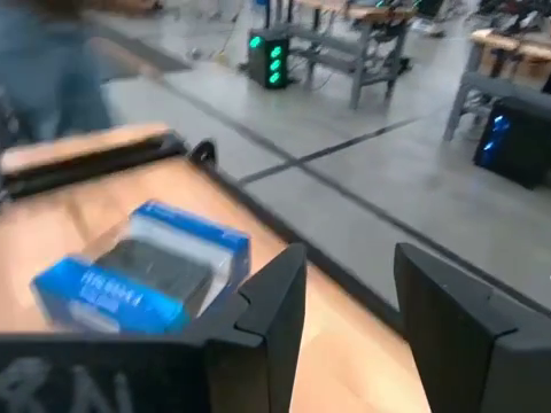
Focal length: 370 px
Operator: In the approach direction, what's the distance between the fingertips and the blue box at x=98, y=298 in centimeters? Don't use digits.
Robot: twenty-four centimetres
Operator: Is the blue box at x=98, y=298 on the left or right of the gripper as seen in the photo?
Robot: left
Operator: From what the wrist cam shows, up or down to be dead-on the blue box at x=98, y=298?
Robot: down
